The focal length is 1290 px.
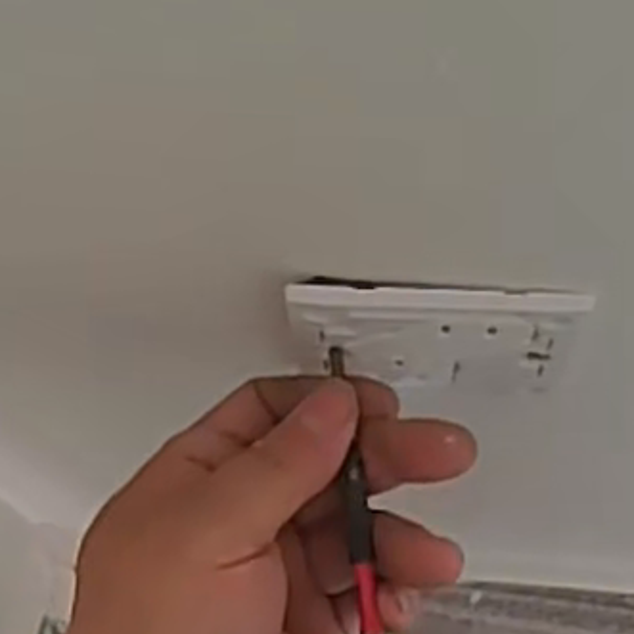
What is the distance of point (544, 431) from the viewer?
0.807 meters

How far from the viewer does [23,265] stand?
21.18 inches

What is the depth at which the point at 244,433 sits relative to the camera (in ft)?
1.207

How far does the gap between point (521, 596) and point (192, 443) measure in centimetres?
39.0

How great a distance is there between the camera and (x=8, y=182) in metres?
0.522

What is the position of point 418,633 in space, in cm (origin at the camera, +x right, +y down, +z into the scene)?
(5.6, 17.4, 71.0)

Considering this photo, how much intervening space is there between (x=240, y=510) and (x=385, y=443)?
4.8 centimetres

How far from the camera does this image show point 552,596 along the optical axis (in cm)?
70.9

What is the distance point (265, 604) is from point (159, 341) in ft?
0.880

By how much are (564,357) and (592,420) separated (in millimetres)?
44

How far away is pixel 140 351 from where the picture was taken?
0.586 m

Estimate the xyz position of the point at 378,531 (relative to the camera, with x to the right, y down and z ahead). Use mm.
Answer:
(17, 59, 358)

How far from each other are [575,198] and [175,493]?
503mm

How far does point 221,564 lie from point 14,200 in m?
0.247

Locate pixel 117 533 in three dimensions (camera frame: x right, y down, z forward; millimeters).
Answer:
(-52, 57, 346)

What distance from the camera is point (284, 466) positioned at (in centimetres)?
34.8

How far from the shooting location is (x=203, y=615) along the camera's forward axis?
12.62 inches

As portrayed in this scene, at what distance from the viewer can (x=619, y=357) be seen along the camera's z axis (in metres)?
0.806
